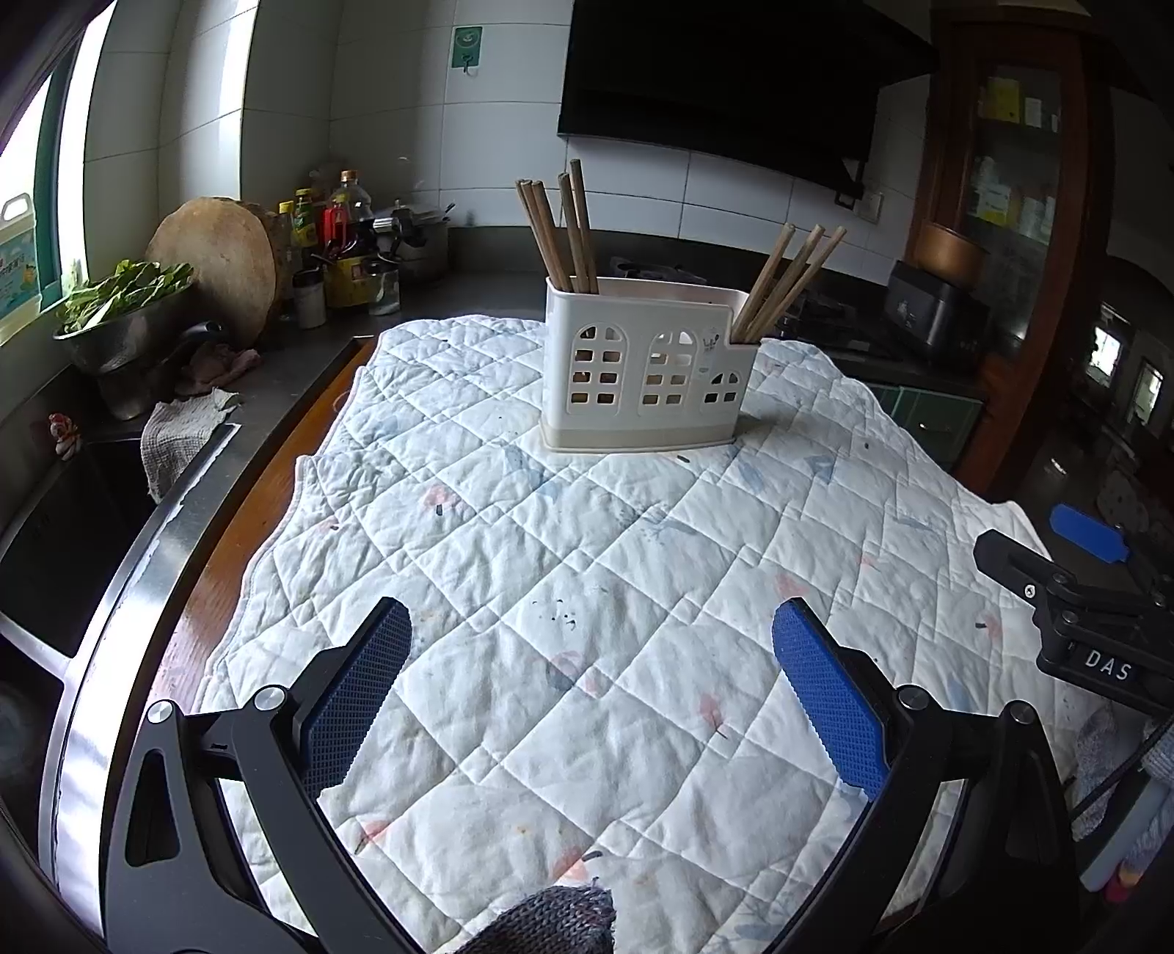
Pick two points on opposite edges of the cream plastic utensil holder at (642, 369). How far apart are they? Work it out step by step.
Actual span ~ 16.1 cm
Opposite edges: (647, 450), (653, 281)
Span in pixels = sqrt((653 - 647)**2 + (450 - 281)**2) = 169 px
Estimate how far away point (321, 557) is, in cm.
28.0
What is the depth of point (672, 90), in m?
0.823
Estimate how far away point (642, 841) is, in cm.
16.1
